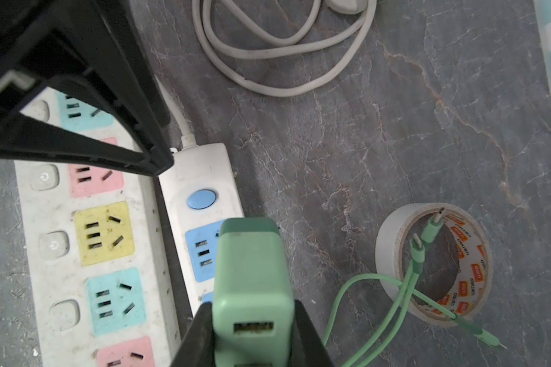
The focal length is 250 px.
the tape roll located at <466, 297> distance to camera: 0.212 m
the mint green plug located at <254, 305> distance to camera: 0.082 m
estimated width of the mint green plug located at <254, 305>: 0.027 m
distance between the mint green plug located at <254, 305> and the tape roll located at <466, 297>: 0.228 m
